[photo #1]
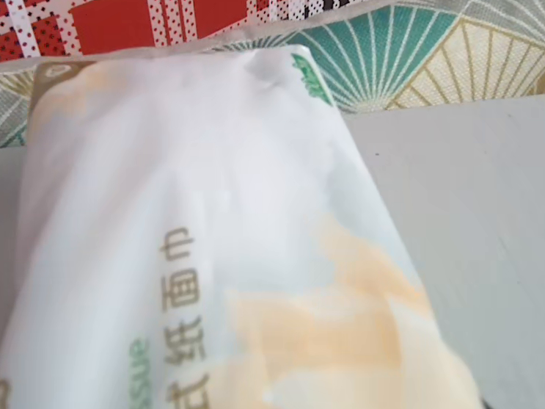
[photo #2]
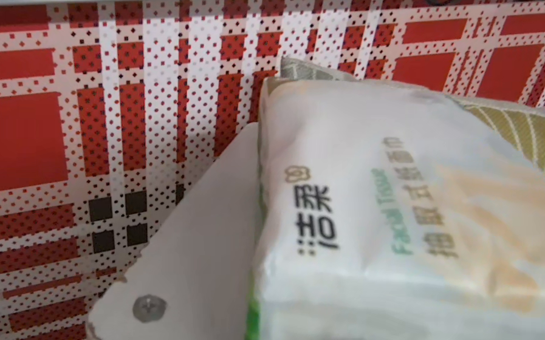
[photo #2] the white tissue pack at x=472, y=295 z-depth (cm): 9.3
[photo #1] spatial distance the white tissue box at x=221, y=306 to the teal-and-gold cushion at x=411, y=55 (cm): 23.7
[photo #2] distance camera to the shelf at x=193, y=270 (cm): 16.5
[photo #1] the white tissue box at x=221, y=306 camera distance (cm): 7.9
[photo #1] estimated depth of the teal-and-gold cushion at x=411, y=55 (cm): 27.8
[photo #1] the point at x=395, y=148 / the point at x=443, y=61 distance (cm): 8.0
